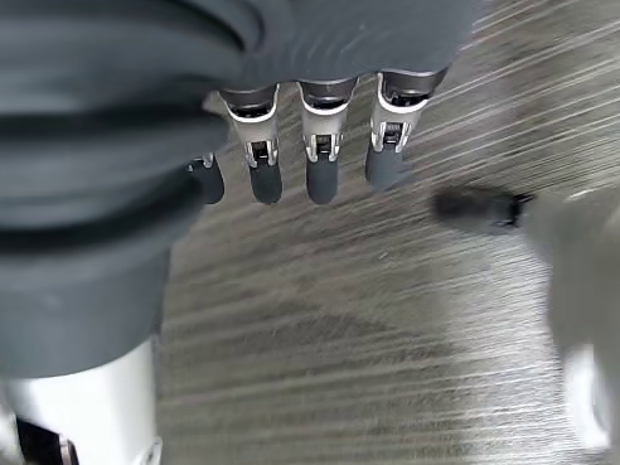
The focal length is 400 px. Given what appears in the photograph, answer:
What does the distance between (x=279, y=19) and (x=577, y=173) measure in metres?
0.602

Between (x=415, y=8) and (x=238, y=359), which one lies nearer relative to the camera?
(x=415, y=8)

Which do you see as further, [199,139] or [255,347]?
[255,347]

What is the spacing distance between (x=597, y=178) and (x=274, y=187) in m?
0.525

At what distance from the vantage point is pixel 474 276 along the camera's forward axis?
1.921 ft

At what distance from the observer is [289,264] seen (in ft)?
2.163

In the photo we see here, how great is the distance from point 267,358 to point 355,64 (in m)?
0.639

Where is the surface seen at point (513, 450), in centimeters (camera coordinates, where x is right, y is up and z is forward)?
(29.7, -31.9, 58.3)

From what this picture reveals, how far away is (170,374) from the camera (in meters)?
0.725

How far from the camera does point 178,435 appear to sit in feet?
2.378

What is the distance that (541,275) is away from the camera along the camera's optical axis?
1.847 ft

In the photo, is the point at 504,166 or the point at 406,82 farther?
the point at 504,166

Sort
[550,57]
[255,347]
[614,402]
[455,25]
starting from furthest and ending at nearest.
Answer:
[255,347] > [550,57] > [614,402] > [455,25]

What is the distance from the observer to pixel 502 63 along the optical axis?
0.563 m

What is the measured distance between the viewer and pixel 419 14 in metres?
0.083

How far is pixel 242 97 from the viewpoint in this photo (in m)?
0.127

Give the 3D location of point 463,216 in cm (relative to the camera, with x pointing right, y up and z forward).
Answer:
(22.1, 2.3, 58.2)

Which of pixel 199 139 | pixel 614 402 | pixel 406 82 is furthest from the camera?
pixel 614 402

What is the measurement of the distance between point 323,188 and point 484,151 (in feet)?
1.468

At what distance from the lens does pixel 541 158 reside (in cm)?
55.5

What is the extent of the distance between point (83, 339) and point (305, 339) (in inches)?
24.48

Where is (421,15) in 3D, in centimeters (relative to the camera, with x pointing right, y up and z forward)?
(2.3, 4.4, 8.3)
